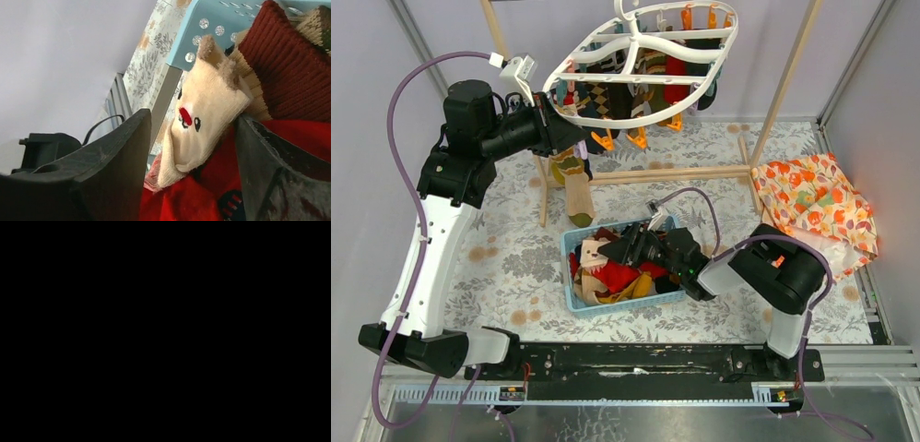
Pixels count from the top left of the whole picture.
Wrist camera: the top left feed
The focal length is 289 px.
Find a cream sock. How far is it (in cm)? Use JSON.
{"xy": [202, 99], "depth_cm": 15.5}
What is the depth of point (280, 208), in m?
0.069
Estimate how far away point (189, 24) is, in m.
0.230
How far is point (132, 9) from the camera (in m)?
0.625
